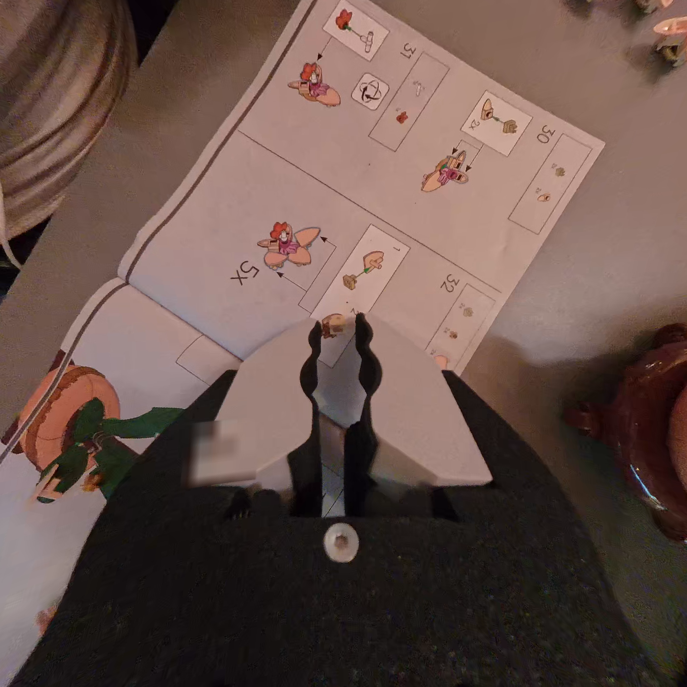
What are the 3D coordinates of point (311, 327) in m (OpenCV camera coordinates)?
(-0.013, -0.007, 0.116)

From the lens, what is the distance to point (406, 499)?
6.3 cm

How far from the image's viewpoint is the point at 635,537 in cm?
13.6

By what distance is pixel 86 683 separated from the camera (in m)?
0.036

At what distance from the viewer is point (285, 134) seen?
0.156 metres

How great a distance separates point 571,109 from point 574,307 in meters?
0.107

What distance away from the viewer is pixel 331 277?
0.490ft

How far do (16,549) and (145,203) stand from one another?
18.4cm

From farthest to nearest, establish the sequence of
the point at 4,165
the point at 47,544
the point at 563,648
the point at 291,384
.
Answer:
the point at 4,165 > the point at 47,544 > the point at 291,384 > the point at 563,648

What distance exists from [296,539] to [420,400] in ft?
0.157

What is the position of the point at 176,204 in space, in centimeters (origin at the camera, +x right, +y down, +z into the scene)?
(-8.9, -7.5, 15.4)

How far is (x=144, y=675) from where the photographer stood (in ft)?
0.120

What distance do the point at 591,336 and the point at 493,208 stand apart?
3.19 inches

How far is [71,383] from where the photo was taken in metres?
0.147

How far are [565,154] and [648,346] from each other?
0.352ft

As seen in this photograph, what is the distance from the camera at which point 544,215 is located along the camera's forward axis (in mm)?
150

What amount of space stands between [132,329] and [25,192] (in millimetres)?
126

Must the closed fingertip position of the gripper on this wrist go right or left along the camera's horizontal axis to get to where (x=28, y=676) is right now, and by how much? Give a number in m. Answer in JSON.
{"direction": "left", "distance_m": 0.041}

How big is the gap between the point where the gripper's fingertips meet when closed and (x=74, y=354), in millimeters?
138

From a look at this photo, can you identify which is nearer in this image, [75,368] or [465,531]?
[465,531]

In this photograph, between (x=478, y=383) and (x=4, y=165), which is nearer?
(x=478, y=383)

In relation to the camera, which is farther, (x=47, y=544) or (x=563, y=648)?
(x=47, y=544)

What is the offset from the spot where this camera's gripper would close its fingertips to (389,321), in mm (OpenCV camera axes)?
(25, -1, 4)

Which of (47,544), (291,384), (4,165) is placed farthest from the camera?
(4,165)

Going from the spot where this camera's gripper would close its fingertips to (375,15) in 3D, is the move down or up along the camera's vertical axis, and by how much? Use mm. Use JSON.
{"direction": "up", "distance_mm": 172}

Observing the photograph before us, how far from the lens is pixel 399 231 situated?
15.0 centimetres

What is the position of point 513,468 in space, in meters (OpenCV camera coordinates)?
(0.038, 0.028, 0.065)
